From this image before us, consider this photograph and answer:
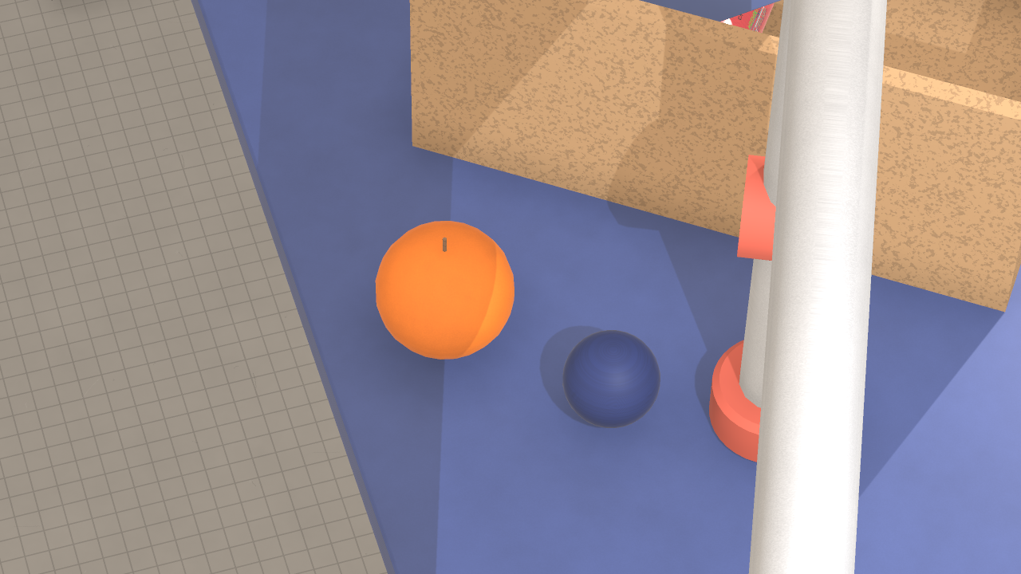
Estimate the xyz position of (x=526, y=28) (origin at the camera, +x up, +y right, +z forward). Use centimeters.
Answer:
(15.2, 1.0, 186.4)

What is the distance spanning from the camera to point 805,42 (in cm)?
141.9

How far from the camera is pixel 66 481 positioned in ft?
9.049

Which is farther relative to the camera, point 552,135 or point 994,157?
point 552,135

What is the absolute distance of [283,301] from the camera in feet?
9.456

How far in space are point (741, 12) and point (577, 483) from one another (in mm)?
291

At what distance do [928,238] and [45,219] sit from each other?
125.2 cm

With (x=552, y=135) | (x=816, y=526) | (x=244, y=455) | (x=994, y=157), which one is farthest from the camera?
(x=244, y=455)

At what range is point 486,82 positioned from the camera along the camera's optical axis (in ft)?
6.279

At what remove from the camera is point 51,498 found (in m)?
2.747

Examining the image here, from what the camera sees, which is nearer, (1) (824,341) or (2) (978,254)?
(1) (824,341)

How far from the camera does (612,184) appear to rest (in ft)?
6.386

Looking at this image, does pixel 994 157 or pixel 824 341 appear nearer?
pixel 824 341

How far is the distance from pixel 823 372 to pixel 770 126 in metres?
0.337

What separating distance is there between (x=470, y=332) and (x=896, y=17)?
40.0 centimetres

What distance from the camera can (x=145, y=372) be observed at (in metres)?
2.831

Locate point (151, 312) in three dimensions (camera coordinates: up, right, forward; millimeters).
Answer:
(-23, -324, 2873)

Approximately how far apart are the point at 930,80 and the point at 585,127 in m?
0.225

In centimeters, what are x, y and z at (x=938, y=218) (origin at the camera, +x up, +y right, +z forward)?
(4.0, 25.1, 186.7)

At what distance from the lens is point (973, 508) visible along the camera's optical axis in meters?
1.824

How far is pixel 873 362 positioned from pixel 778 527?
592 millimetres

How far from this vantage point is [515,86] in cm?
190.7

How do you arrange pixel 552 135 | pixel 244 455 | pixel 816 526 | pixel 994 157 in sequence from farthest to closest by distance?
1. pixel 244 455
2. pixel 552 135
3. pixel 994 157
4. pixel 816 526
